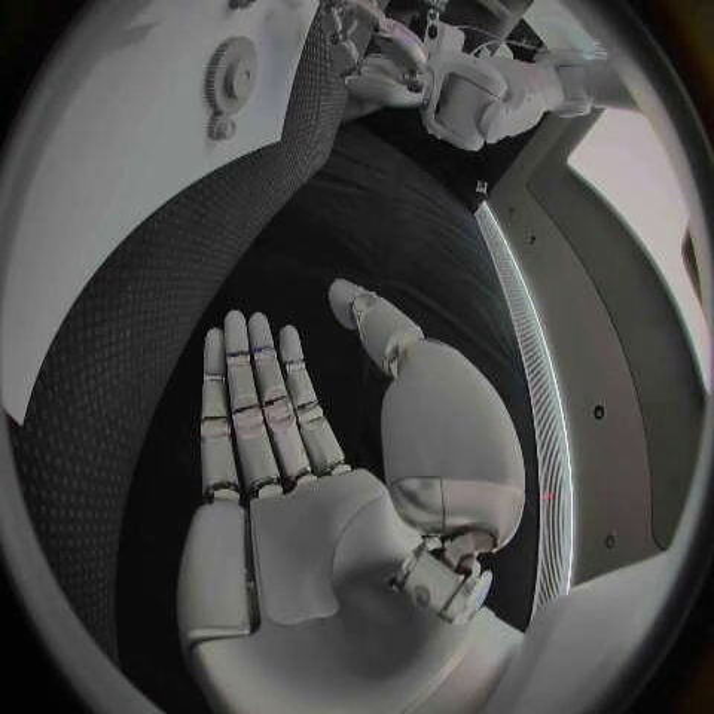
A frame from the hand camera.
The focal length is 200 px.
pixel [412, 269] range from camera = 102.9 cm
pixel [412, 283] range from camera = 98.0 cm
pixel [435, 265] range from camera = 115.3 cm
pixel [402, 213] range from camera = 125.8 cm
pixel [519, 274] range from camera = 145.6 cm
